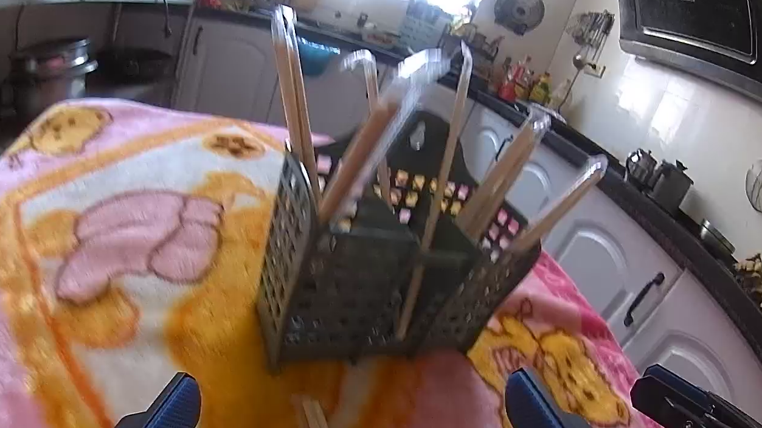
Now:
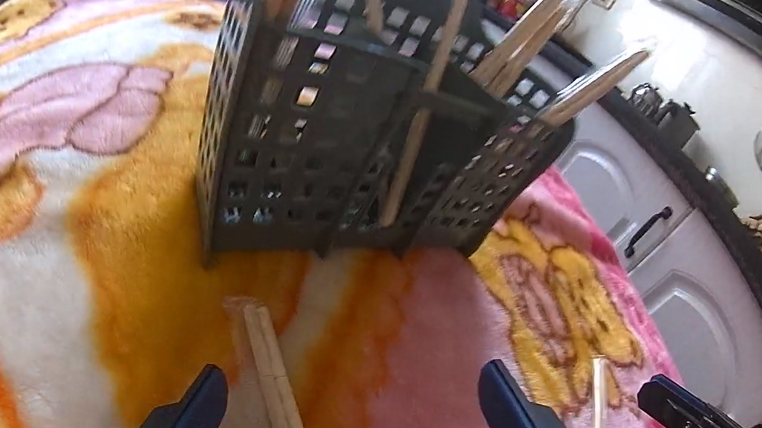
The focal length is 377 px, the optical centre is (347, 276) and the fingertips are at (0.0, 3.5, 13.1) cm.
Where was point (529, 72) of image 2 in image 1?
[506, 204]
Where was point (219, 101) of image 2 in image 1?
[283, 264]
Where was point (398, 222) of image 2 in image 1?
[408, 336]
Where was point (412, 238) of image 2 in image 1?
[419, 346]
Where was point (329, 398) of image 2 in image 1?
out of view
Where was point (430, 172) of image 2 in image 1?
[429, 301]
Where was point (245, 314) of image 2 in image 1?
[303, 406]
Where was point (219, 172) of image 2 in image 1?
[286, 314]
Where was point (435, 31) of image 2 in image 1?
[430, 184]
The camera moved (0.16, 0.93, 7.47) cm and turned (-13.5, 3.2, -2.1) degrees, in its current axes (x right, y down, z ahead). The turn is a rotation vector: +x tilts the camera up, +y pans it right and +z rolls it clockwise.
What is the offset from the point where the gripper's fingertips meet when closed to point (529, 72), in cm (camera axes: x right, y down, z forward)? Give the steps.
Same point in image 1: (506, 204)
Lens distortion: too large to triangulate
Estimated depth ≈ 18.5 cm
Right of the camera ≈ 11.2 cm
Down from the camera ≈ -12.4 cm
Offset = (right, down, depth) - fingertips = (11.2, -12.4, 18.5) - (0.0, 3.5, 13.1) = (11.2, -15.9, 5.4) cm
Between the fingers? no
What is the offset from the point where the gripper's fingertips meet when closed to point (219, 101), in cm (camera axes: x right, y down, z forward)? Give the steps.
Same point in image 1: (283, 264)
Lens distortion: too large to triangulate
Estimated depth ≈ 12.6 cm
Right of the camera ≈ -4.8 cm
Down from the camera ≈ -6.7 cm
Offset = (right, down, depth) - fingertips = (-4.8, -6.7, 12.6) - (0.0, 3.5, 13.1) = (-4.8, -10.2, -0.5) cm
Between the fingers? no
